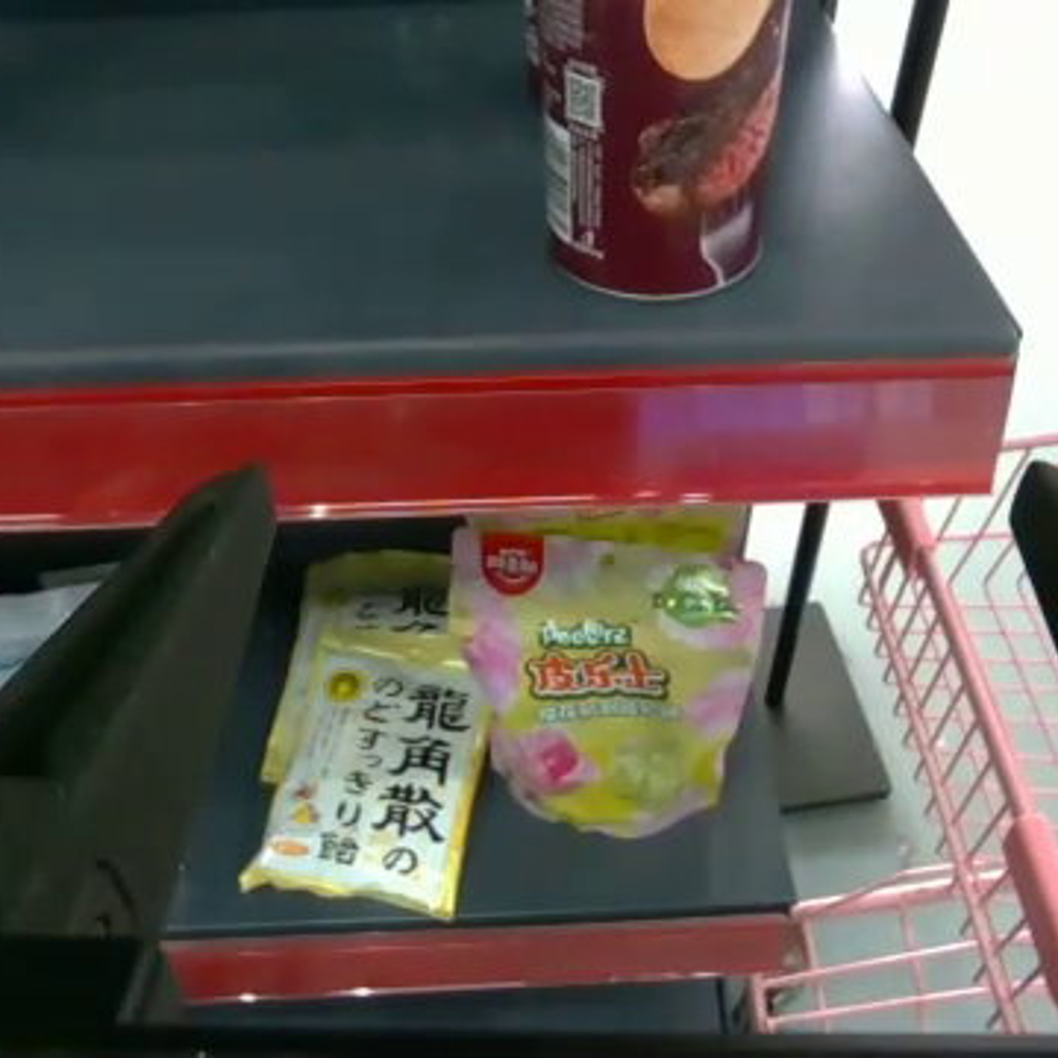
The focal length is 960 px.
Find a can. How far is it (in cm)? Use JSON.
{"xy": [662, 69], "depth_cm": 23.8}
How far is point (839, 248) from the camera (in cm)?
31.5
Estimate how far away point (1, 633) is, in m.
0.65
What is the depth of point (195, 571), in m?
0.10
